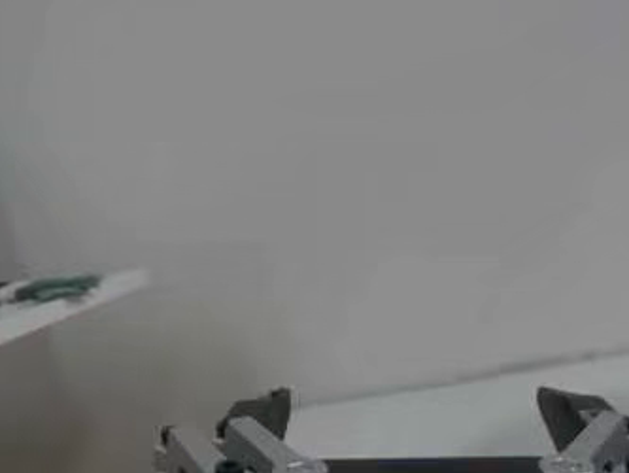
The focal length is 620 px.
1. From this vantage point, how far off is point [592, 388] (mm)?
approximately 578 mm
2. how far is point [227, 286] from point [612, 229] in real life
(in mm)
approximately 442 mm
3. Give the depth of point [612, 229] relative to the camera. (in mm)
approximately 623 mm
4. Which of point [0, 436] or point [227, 286] is the shorter distance from the camera?
point [227, 286]
5. distance from camera to point [116, 383] (mm)?
approximately 822 mm
6. Range to point [594, 216] (mm)?
approximately 626 mm
7. How far away from the viewer does point [427, 332] sit (mm)?
approximately 698 mm
8. How much distance lies between point [594, 216] and point [427, 332], point to point (mm)?
approximately 222 mm
